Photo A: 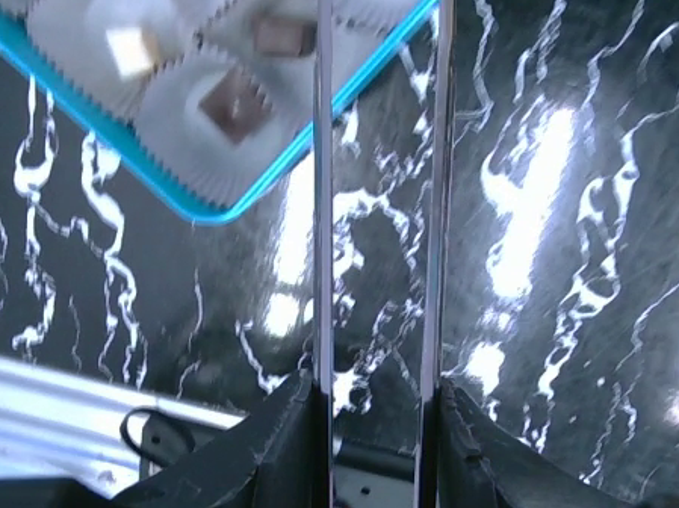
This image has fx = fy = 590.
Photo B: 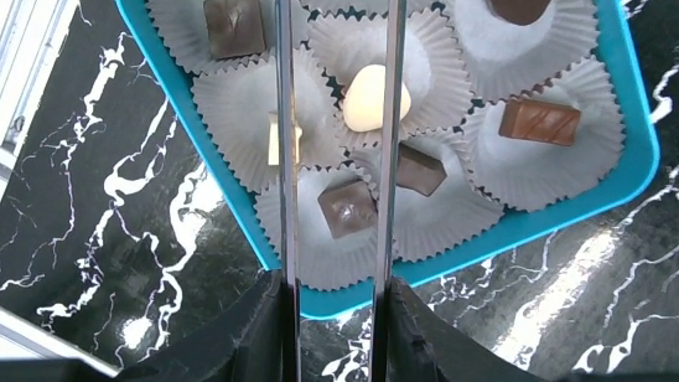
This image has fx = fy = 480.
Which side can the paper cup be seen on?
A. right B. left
A
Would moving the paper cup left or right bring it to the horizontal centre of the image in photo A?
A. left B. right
B
